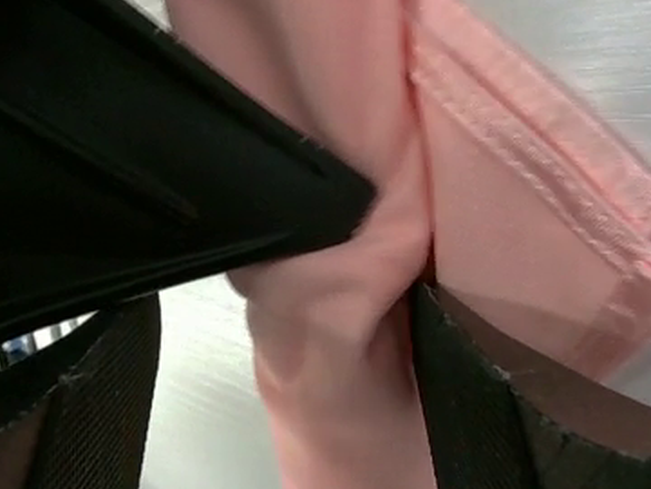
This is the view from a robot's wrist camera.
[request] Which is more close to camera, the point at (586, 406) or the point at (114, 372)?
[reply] the point at (586, 406)
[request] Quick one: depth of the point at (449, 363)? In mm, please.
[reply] approximately 119 millimeters
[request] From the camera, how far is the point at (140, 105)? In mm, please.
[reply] approximately 115 millimeters
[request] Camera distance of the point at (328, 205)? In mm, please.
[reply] approximately 132 millimeters
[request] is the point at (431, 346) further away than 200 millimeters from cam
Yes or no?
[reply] no
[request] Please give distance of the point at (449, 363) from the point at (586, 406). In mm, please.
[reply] approximately 36 millimeters
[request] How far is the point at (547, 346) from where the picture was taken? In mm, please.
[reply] approximately 136 millimeters
